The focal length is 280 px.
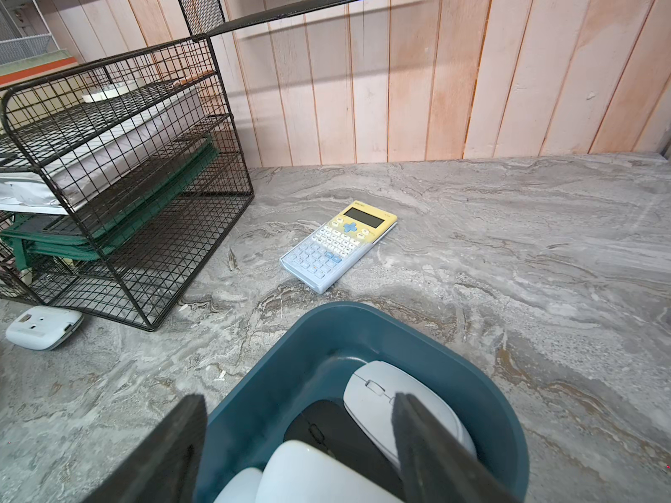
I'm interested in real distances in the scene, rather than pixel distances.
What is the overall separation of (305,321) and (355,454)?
3.83 inches

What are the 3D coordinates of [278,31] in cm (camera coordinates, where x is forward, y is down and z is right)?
(48.4, -36.3, -10.4)

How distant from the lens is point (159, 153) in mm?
347

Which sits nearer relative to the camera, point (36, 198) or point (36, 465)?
point (36, 465)

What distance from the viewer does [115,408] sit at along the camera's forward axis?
264 mm

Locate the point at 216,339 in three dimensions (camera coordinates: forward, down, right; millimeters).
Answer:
(313, 96, -140)

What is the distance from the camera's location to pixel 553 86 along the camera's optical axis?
0.472 metres

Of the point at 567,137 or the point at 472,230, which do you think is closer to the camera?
the point at 472,230

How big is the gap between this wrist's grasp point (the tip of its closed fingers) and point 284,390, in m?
0.167

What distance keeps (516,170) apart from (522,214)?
0.367 ft

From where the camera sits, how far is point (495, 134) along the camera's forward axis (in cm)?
52.6

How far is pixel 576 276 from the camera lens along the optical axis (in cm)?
33.6

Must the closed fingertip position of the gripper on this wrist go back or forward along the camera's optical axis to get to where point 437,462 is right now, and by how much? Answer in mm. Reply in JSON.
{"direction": "back", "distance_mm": 24}

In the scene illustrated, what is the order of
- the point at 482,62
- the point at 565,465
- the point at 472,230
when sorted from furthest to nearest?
the point at 482,62 > the point at 472,230 > the point at 565,465

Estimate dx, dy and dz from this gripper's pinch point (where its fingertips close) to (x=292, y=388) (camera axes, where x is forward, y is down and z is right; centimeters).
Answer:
(15.9, 6.7, -3.0)

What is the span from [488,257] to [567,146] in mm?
302

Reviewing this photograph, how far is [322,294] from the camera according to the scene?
34.7 centimetres

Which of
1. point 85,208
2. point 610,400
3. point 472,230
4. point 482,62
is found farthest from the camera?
point 482,62

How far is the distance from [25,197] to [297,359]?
33.4cm

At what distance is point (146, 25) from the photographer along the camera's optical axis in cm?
51.7

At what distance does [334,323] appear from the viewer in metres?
0.261

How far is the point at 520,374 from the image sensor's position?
0.874 ft

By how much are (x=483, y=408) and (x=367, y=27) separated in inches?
20.11

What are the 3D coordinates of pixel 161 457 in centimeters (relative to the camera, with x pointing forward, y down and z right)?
(6.4, 4.7, -4.2)

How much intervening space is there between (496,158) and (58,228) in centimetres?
66.2

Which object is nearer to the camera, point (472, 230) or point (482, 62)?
point (472, 230)

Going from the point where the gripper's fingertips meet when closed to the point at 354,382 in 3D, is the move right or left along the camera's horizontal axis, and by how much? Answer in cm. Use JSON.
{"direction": "right", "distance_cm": 2.6}
